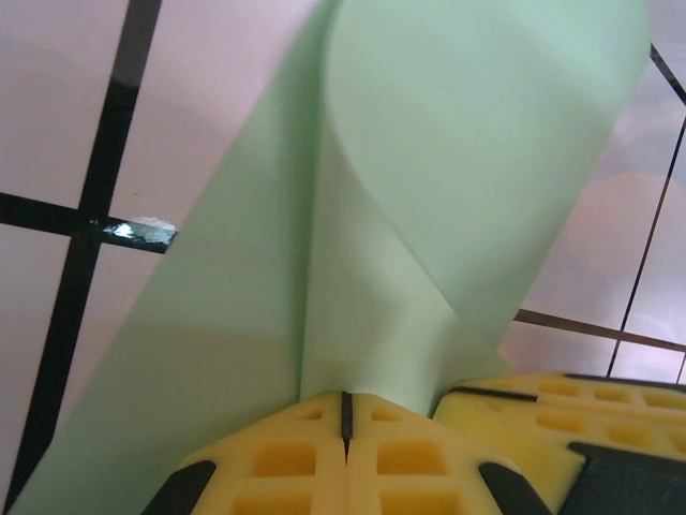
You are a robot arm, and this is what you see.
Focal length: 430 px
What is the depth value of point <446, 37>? 9.3 centimetres.
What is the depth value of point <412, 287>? 10.0 centimetres.
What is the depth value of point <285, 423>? 7.6 centimetres.
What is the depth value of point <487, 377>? 12.5 centimetres.
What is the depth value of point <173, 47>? 6.3 centimetres.
